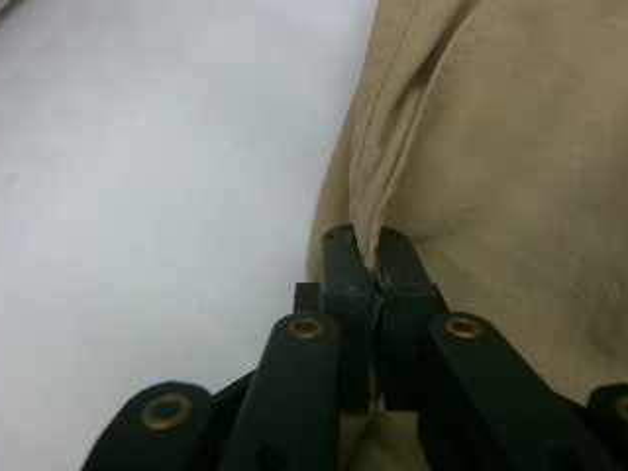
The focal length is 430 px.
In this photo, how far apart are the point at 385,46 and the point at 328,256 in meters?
0.061

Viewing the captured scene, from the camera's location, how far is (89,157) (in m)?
0.129

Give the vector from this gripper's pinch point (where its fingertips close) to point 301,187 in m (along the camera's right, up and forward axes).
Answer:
(-0.015, 0.020, 0.006)

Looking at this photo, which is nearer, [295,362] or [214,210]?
[295,362]

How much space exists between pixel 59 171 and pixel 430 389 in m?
0.120

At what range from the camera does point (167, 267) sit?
0.385 feet

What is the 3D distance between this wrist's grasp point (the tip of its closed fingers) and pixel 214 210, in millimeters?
43

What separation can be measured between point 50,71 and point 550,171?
151mm

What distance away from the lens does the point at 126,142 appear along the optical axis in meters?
0.129

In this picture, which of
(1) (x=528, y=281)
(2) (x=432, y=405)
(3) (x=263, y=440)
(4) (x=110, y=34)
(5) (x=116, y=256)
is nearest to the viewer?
(3) (x=263, y=440)

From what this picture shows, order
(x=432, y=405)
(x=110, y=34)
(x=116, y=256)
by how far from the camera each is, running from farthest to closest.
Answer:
(x=110, y=34)
(x=116, y=256)
(x=432, y=405)

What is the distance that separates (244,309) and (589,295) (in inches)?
3.22

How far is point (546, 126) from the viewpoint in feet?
0.339

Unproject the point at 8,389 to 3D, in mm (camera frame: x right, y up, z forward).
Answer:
(-79, -40, 112)

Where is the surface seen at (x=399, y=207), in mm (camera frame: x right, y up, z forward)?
(20, 7, 102)

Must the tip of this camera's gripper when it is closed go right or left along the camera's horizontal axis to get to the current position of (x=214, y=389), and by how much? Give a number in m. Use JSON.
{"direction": "left", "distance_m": 0.037}

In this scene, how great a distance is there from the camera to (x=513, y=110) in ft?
0.346

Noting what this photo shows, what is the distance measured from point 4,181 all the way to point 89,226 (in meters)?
0.032

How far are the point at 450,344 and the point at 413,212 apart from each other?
0.133 ft

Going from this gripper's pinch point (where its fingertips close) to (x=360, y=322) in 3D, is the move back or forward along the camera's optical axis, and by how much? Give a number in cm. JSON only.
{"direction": "back", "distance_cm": 3.5}

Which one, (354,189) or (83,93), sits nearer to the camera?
(354,189)

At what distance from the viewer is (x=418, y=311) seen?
7.6 cm

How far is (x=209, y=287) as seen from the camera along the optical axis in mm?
115

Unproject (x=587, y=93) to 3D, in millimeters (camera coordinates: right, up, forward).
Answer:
(69, 36, 105)

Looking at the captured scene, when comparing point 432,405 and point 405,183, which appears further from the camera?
point 405,183

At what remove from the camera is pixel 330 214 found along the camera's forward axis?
0.336ft

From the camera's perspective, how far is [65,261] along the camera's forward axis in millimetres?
120
